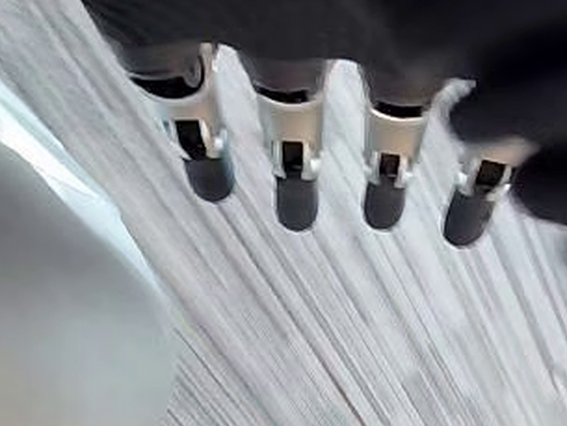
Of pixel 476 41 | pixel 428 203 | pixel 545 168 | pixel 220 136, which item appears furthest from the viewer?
pixel 428 203

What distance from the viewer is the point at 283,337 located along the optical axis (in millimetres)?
626

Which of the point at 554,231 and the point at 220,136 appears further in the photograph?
the point at 554,231

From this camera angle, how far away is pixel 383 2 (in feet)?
0.243

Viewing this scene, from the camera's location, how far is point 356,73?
659 millimetres

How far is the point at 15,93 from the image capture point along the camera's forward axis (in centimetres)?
54.9

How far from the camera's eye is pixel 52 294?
0.361 feet

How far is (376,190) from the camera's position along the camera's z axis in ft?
0.503

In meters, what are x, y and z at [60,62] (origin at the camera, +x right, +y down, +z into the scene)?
(-0.185, -0.123, 0.561)

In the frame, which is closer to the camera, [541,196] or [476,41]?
[476,41]

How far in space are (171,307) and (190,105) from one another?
46.4 centimetres

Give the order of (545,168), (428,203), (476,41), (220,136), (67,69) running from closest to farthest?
(476,41), (545,168), (220,136), (67,69), (428,203)

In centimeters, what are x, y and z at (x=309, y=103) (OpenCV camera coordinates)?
(0.8, -3.0, 16.9)

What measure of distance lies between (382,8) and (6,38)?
21.21 inches

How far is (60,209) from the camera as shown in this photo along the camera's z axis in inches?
4.88

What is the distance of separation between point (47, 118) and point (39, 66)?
0.042m

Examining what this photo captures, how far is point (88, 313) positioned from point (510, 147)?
8.4 cm

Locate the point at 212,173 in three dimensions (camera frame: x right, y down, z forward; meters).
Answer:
(-0.022, -0.012, 0.198)

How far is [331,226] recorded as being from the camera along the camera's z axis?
649mm

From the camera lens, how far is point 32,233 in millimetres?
113

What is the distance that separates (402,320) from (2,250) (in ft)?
2.032

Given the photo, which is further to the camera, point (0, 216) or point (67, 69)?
point (67, 69)

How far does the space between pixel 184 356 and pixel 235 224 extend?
0.476ft
